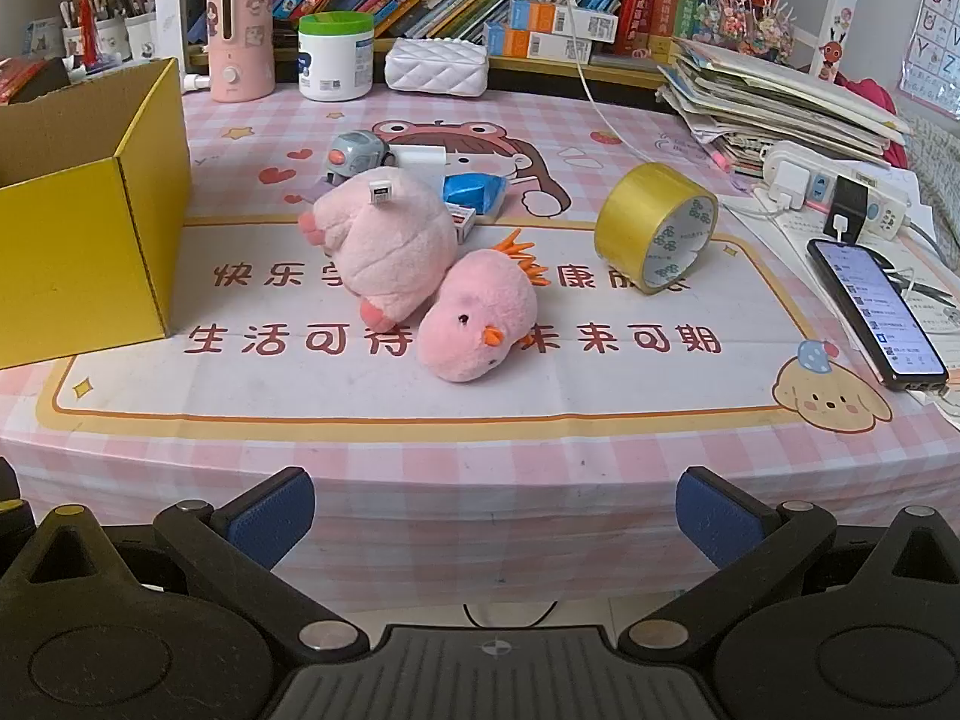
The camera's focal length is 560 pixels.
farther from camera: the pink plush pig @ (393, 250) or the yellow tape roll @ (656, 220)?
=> It's the yellow tape roll.
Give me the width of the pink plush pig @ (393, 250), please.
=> I'd put it at 2.7 inches.
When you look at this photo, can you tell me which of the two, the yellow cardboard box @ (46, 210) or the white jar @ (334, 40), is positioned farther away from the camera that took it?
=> My answer is the white jar.
